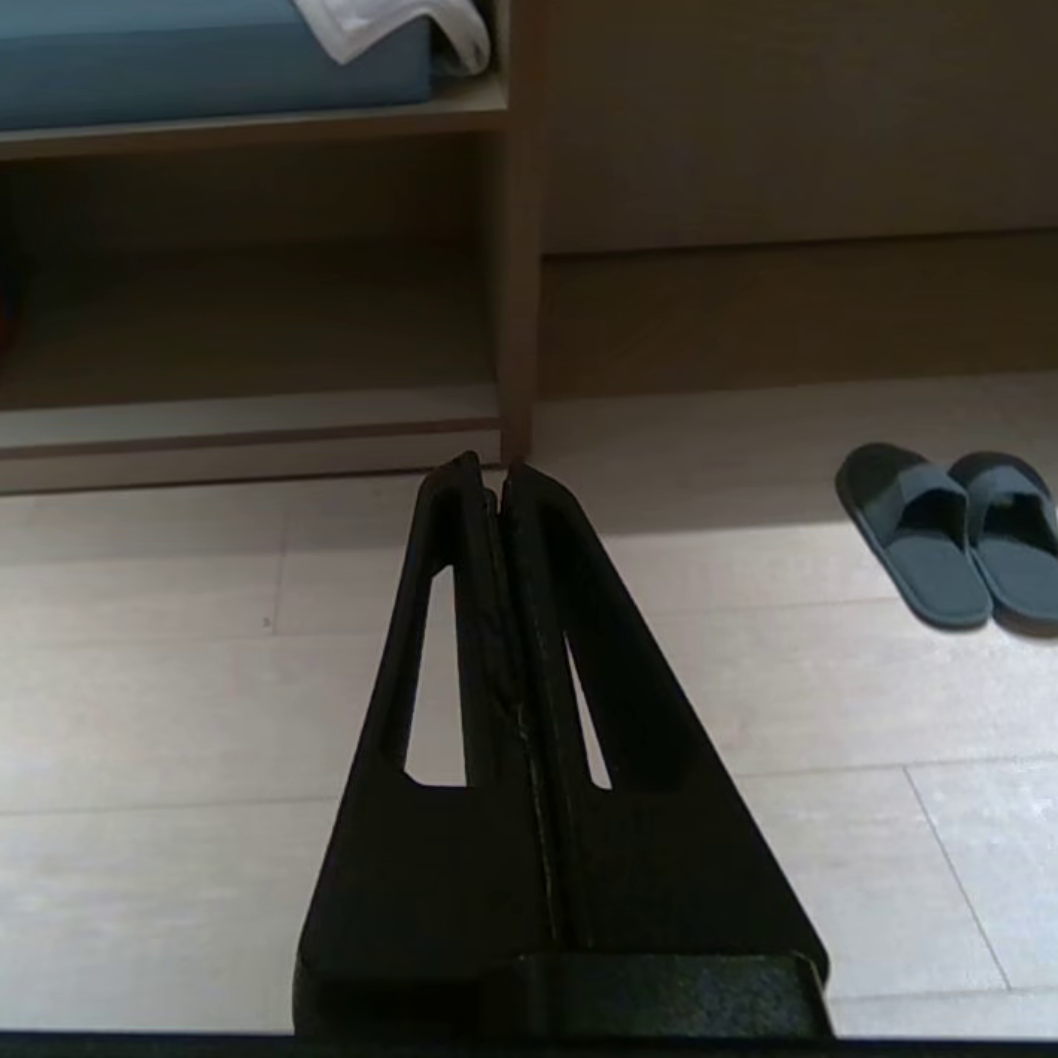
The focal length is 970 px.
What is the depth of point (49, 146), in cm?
90.5
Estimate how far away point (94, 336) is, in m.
1.29
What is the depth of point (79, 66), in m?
0.88
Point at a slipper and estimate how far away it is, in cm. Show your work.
Position in the image: (902, 496)
Edges: (882, 561), (967, 505)
Size in pixels = sqrt((967 - 882)^2 + (561 - 505)^2) = 102 px
True size: about 10.5 cm
Distance from the camera = focal length * true size / size in pixels = 970 * 10.5 / 102 = 99.9 cm
